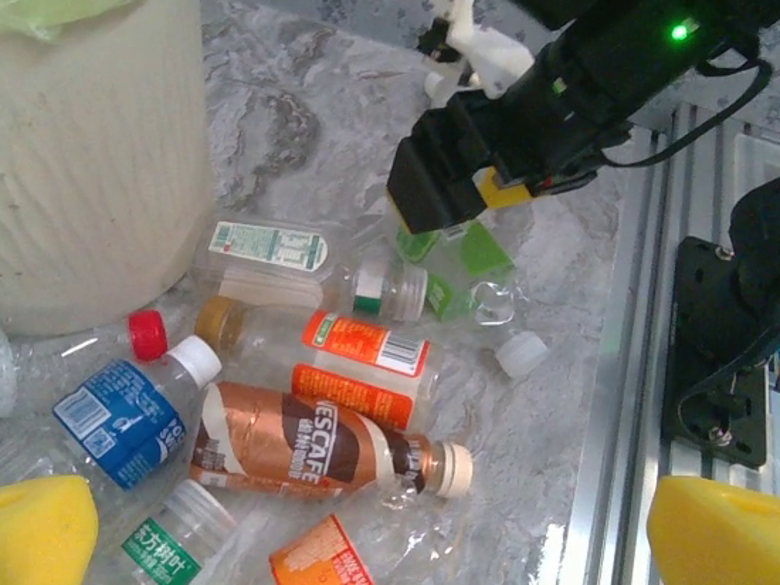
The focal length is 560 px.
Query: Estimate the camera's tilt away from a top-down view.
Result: Roughly 35 degrees
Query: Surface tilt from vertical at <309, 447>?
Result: Roughly 66 degrees
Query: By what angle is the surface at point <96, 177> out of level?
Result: Roughly 86 degrees
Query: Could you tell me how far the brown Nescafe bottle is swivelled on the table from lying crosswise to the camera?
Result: Roughly 2 degrees
